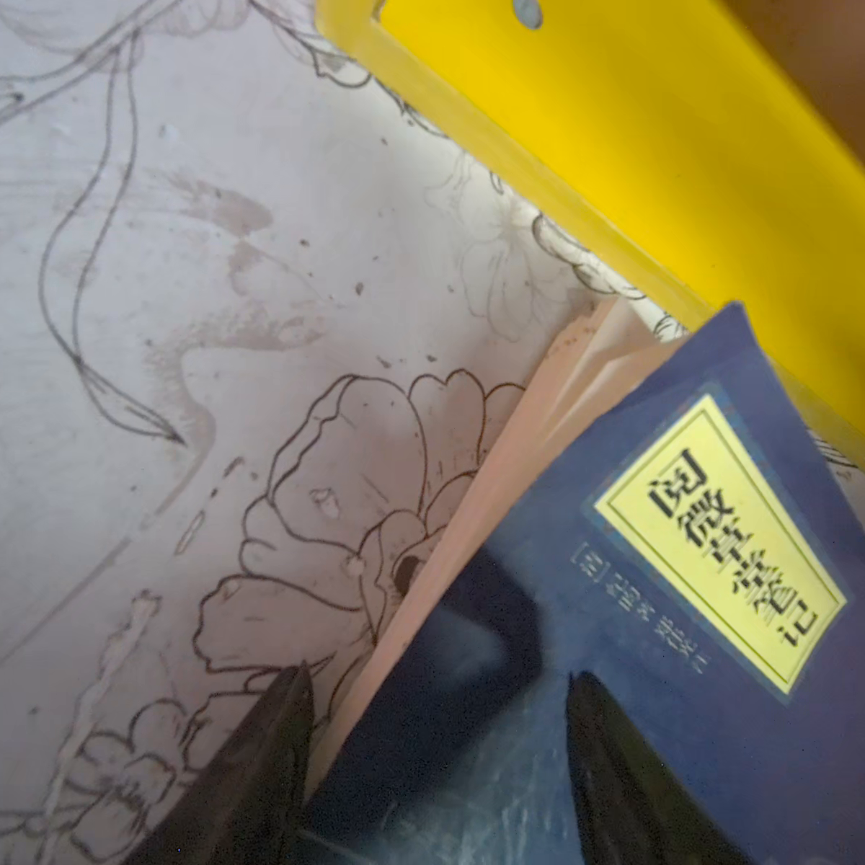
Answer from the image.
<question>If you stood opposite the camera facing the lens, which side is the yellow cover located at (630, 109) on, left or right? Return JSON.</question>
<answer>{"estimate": "left"}</answer>
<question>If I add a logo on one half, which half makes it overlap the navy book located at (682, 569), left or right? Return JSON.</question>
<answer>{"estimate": "right"}</answer>
